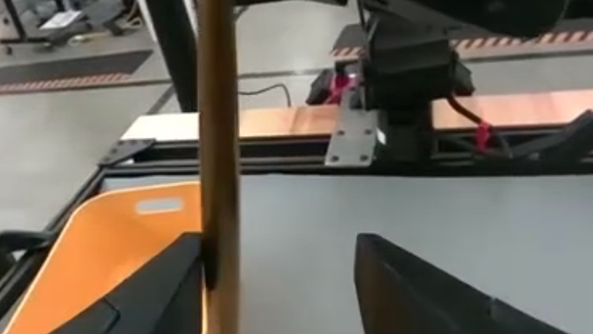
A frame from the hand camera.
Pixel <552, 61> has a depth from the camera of 2.664 m.
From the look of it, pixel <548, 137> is 0.528 m from the camera.
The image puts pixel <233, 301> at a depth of 0.106 m.
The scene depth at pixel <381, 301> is 0.092 m.
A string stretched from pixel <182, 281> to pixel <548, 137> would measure 0.520 m.
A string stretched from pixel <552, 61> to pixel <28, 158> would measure 2.734 m.
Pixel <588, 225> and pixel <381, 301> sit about 0.435 m from each other.
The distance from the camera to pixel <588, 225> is 0.463 m.
